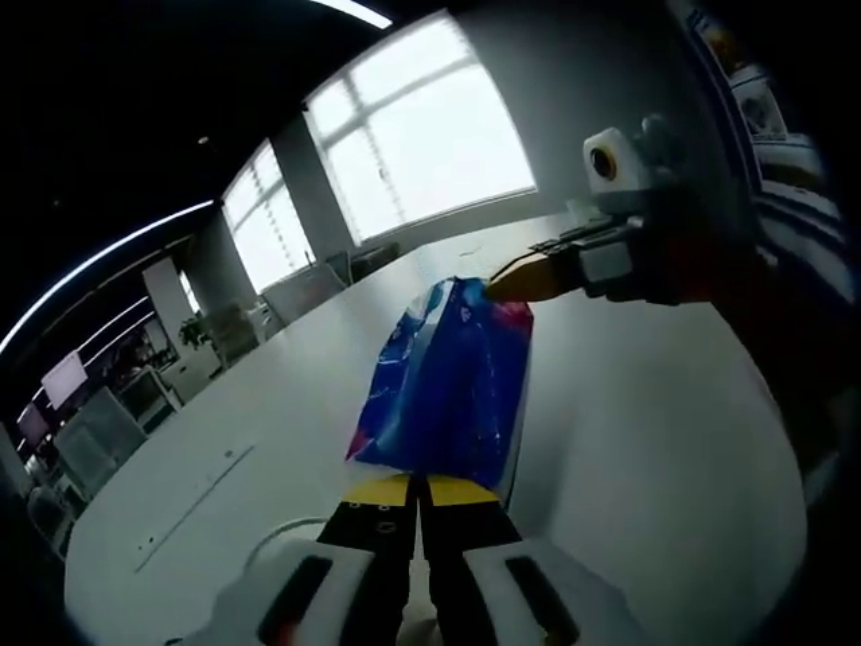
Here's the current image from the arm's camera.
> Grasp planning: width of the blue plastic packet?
0.075 m
